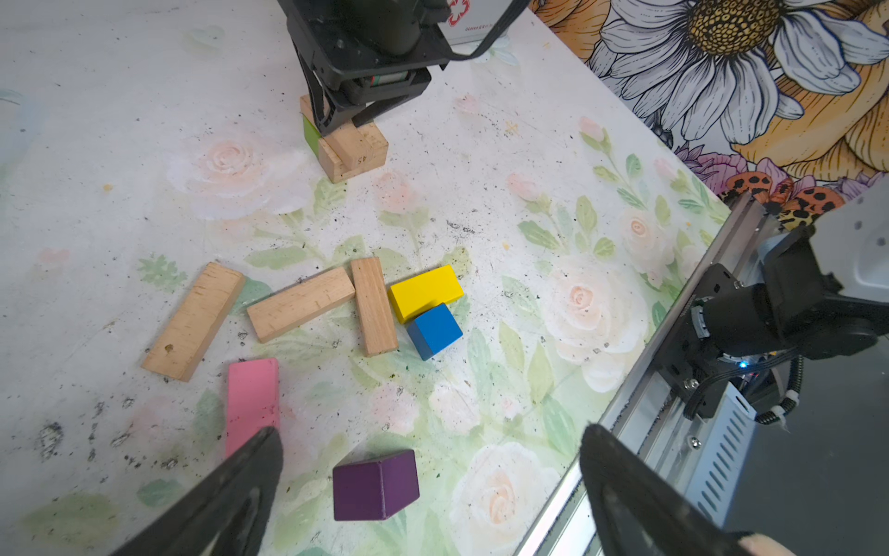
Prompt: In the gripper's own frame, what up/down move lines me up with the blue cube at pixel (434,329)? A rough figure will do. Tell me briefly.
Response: You'd move 6 cm down.

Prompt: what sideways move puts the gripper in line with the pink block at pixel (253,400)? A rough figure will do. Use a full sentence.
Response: The sideways correction needed to align the end effector with the pink block at pixel (253,400) is 12 cm left.

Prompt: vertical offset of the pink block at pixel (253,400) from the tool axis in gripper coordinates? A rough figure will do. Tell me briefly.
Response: It's 8 cm down.

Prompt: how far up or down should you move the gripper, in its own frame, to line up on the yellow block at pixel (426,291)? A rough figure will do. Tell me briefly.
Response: Shift 5 cm down.

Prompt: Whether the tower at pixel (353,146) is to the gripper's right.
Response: No

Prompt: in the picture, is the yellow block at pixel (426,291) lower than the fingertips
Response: No.

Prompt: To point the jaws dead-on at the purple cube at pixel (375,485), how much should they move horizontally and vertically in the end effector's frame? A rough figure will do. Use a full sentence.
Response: The sideways and vertical offset from the gripper's axis to the purple cube at pixel (375,485) is 3 cm left and 11 cm down.

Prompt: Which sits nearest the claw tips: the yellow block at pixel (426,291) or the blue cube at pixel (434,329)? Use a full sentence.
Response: Of the yellow block at pixel (426,291) and the blue cube at pixel (434,329), the one closer to the gripper's fingertips is the blue cube.

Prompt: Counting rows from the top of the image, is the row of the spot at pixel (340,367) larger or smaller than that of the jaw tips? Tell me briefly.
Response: The row number is smaller for the spot at pixel (340,367).

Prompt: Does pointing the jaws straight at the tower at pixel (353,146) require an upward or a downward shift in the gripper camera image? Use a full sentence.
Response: Aiming the end effector at the tower at pixel (353,146) requires, in the camera image, a move up.

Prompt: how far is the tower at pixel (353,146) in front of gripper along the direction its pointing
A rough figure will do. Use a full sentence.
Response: The tower at pixel (353,146) lies ahead of the gripper tips, along the gripper axis, by 24 cm.

